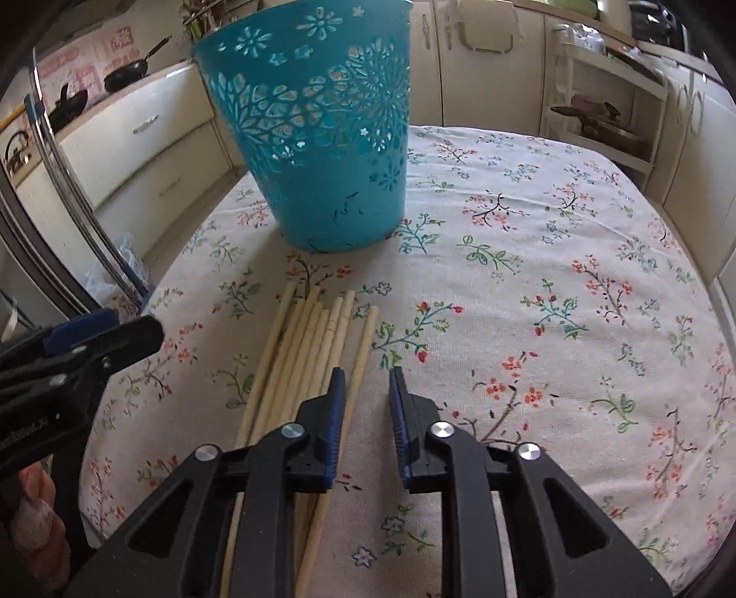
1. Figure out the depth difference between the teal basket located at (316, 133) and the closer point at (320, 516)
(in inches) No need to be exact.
1
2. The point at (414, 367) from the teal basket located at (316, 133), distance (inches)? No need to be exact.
5
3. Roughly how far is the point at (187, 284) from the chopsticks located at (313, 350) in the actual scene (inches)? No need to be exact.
5
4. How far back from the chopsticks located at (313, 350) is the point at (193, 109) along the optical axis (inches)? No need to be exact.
29
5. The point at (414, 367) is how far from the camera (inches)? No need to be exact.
5
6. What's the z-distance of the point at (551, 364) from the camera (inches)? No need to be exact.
5
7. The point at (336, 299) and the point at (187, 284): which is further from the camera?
point at (187, 284)
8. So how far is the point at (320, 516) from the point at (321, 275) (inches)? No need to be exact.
5
